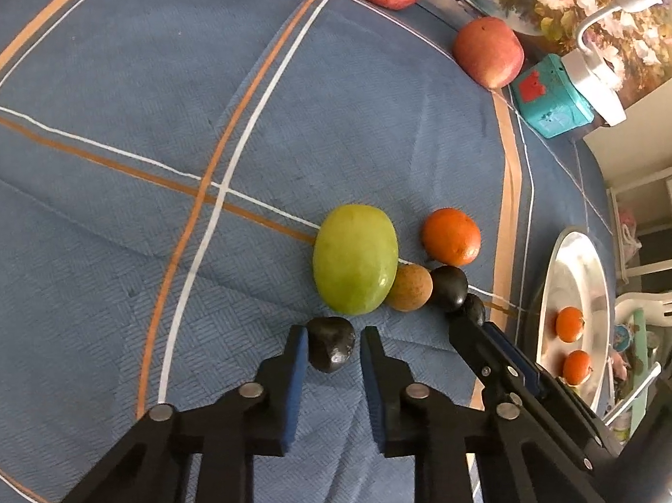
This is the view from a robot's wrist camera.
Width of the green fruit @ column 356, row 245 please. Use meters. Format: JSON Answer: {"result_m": 0.04}
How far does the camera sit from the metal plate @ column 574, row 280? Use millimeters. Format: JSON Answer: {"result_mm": 264}
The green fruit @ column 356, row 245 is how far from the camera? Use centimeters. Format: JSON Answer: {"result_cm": 12}
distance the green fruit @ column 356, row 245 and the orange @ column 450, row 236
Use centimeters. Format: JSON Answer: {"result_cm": 7}
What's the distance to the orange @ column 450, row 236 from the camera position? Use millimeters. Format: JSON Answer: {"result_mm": 156}
